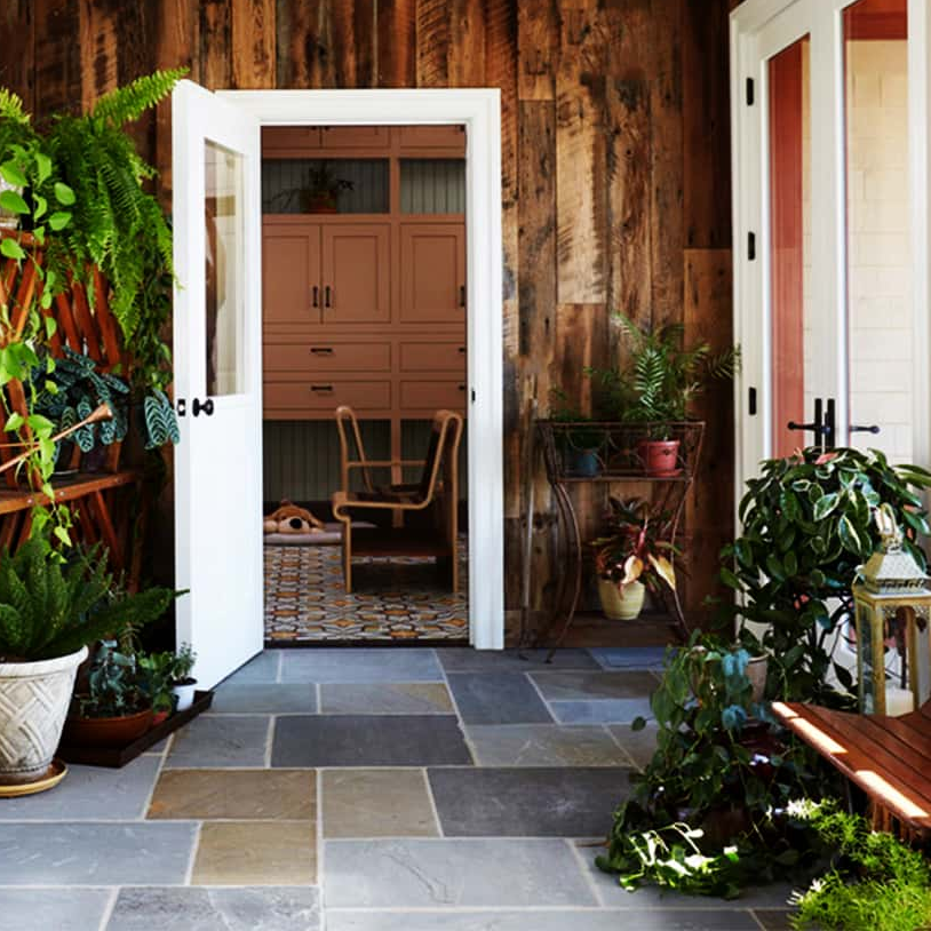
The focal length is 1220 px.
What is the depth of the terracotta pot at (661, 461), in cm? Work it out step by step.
Opposite edges: (637, 455), (679, 455)
True size ≈ 15.4 cm
Apparent size = 679 − 637 = 42 px
Distance = focal length × true size ÷ apparent size = 1220 × 15.4 ÷ 42 = 447.3 cm
